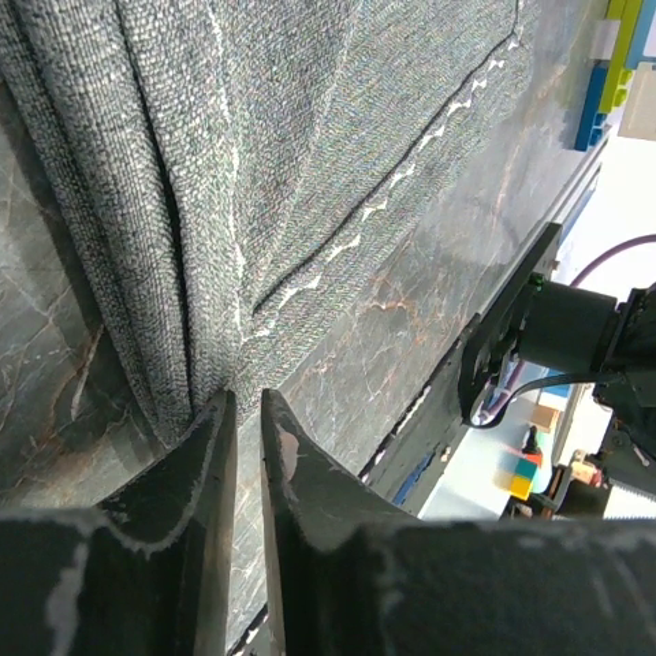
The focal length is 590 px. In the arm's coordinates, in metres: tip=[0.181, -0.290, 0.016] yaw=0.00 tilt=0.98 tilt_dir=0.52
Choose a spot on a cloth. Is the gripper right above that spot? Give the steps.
Cloth: pixel (253, 129)
Where the gripper would land: (209, 389)
Error right in the picture ≈ 0.008 m
Error up in the picture ≈ 0.065 m
Picture right, in the arm's axes = (cos(yaw), sin(yaw)) = (cos(0.00), sin(0.00)) = (1.000, 0.000)
Picture up, in the arm's axes = (-sin(yaw), cos(yaw)) = (0.000, 1.000)
Move = error right · picture right + error up · picture up = 0.008 · (1.000, 0.000) + 0.065 · (0.000, 1.000) = (0.008, 0.065) m
Target = tip + move = (0.181, -0.290) + (0.008, 0.065) = (0.189, -0.225) m
Distance to move = √(0.008² + 0.065²) = 0.065 m
Lined up (within 0.02 m)? 0.065 ≥ 0.02, so no
